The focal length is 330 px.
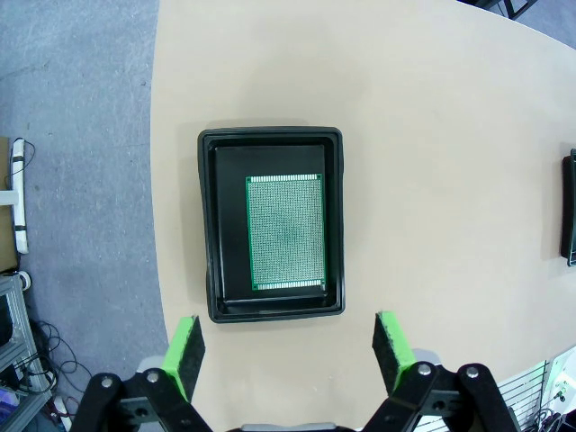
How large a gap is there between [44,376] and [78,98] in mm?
1234

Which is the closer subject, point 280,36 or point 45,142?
point 280,36

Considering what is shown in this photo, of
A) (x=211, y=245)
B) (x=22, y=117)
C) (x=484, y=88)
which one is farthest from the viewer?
(x=22, y=117)

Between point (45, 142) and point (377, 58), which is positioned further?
point (45, 142)

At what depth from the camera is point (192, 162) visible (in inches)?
12.68

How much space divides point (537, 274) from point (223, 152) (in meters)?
0.491

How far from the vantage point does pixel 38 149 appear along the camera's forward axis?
3.451 ft

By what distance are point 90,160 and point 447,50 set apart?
123.5 cm

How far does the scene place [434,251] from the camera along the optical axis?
36.8 centimetres

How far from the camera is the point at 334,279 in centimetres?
33.0

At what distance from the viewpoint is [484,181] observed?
37.0 cm

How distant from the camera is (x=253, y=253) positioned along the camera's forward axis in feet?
1.103

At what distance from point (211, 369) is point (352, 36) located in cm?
42.1

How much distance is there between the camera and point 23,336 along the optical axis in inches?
38.48

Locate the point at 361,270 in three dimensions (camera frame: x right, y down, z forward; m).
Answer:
(0.081, 0.056, 0.356)

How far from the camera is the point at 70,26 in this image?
100.9 centimetres

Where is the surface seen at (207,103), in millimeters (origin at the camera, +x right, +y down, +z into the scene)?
(-85, -122, 318)

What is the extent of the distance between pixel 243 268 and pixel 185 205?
0.089m

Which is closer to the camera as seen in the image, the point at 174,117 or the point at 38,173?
the point at 174,117

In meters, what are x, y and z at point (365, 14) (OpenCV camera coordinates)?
(0.093, -0.249, 0.331)

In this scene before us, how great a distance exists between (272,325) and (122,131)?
3.529 ft

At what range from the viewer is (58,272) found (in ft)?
3.657

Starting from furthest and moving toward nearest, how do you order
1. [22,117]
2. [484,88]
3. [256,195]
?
[22,117] → [484,88] → [256,195]
